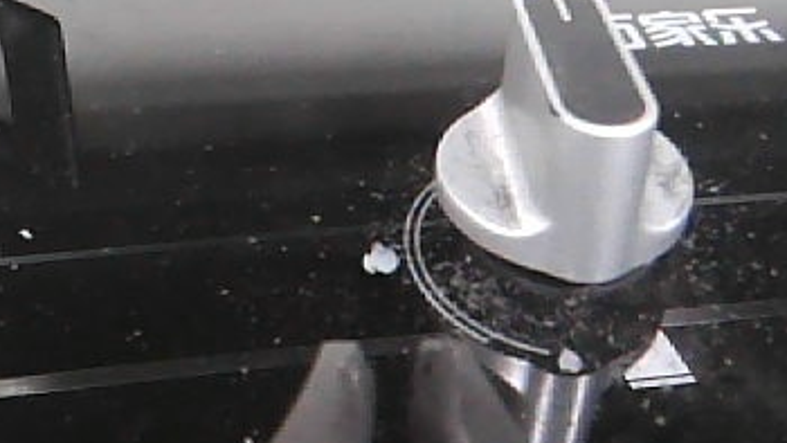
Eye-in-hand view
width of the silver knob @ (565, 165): 3.8 cm
